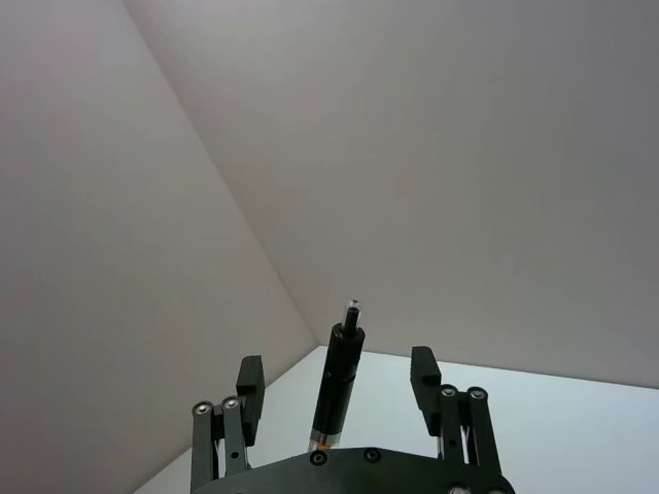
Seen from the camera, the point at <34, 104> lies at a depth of 0.610 meters.
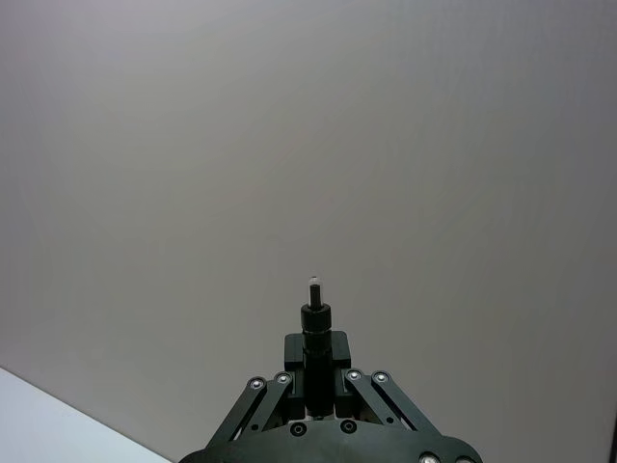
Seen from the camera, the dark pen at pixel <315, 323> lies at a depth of 0.132 meters.
